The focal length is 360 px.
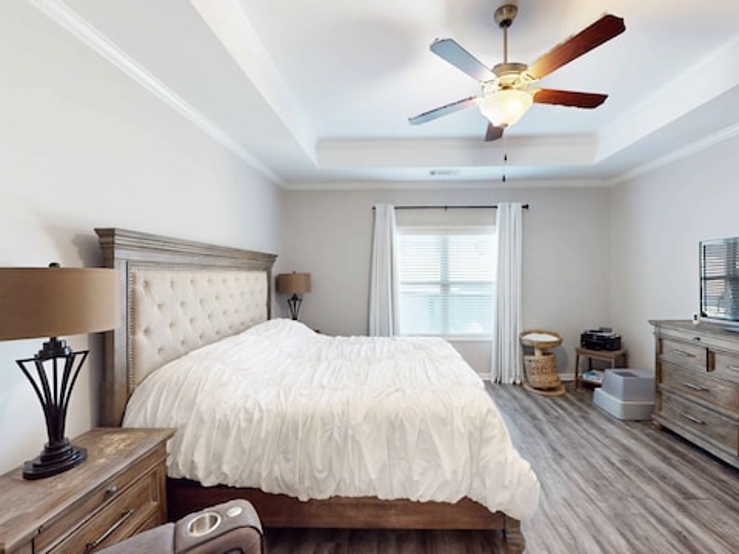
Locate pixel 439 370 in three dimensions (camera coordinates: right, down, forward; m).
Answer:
(0.47, 0.61, 2.32)

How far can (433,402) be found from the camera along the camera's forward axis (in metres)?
1.81

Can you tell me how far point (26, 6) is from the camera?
5.00ft

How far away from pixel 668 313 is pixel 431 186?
2874 millimetres

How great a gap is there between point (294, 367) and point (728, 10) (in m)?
3.26

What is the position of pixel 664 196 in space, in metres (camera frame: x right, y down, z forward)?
(3.02, -0.82, 3.48)

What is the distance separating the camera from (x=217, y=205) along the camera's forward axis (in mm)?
2977

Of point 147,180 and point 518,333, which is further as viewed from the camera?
point 518,333

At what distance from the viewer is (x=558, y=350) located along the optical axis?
4.41 meters

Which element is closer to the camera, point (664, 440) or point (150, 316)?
point (150, 316)

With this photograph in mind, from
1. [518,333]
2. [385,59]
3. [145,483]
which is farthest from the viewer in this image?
[518,333]

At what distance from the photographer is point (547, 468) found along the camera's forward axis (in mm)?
2480

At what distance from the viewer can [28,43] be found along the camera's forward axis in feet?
5.01

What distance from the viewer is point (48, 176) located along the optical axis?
5.26ft

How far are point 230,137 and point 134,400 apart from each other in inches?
84.9

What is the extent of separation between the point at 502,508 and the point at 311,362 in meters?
1.54

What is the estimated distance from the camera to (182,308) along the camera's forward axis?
2.35m

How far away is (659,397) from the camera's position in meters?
3.00

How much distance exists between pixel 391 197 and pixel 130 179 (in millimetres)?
3028

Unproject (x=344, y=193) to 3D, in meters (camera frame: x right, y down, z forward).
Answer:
(-0.30, -1.07, 4.61)

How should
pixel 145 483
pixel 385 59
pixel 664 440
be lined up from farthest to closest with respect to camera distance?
1. pixel 664 440
2. pixel 385 59
3. pixel 145 483

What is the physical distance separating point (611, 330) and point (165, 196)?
4772 millimetres

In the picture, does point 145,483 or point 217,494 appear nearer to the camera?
point 145,483
